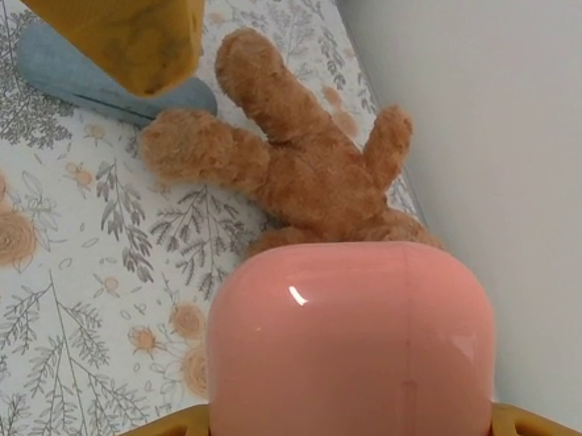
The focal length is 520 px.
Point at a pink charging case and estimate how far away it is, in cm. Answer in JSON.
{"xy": [350, 352], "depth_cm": 7.2}
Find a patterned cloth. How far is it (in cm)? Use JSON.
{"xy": [75, 272], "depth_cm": 37.3}
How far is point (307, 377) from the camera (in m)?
0.072
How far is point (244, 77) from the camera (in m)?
0.438
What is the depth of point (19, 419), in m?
0.316
